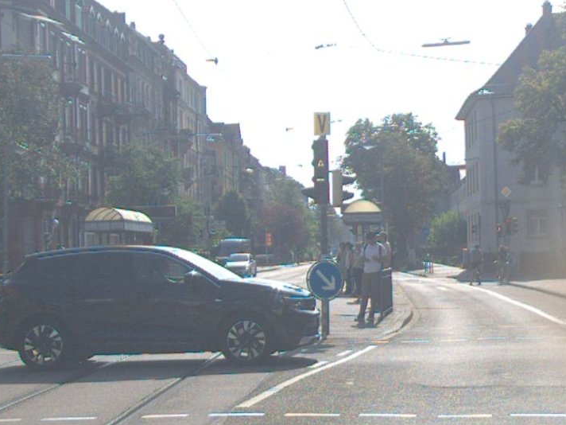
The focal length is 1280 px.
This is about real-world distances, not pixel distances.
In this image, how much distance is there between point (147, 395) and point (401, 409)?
3192 mm

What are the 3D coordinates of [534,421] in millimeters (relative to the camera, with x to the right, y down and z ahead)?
(2187, 1735, 10992)

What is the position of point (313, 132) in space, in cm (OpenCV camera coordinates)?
(55, -136, 2295)

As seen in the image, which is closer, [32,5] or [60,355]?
[60,355]

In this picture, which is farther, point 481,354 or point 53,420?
point 481,354

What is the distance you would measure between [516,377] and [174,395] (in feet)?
12.9

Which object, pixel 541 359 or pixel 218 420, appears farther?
pixel 541 359

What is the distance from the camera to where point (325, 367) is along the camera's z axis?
1648 centimetres

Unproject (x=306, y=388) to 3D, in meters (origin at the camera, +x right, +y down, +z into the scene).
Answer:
(0.26, 1.83, 14.01)

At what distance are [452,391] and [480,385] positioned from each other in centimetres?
71

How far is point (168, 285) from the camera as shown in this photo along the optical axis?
1744 cm

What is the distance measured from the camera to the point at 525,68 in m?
72.0

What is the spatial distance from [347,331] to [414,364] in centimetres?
654

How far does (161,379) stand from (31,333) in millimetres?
2614

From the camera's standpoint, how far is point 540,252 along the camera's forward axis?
75.8 m

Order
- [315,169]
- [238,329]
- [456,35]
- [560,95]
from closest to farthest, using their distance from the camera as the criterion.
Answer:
[238,329], [315,169], [456,35], [560,95]

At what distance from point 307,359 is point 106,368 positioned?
8.81ft

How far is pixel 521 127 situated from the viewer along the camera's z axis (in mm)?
70475

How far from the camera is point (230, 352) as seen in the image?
17.3 m

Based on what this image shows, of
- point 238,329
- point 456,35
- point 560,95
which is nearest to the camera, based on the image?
point 238,329

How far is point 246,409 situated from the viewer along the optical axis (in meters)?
12.3

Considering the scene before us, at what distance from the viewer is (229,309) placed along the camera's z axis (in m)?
17.5

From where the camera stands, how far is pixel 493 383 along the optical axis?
14219 millimetres
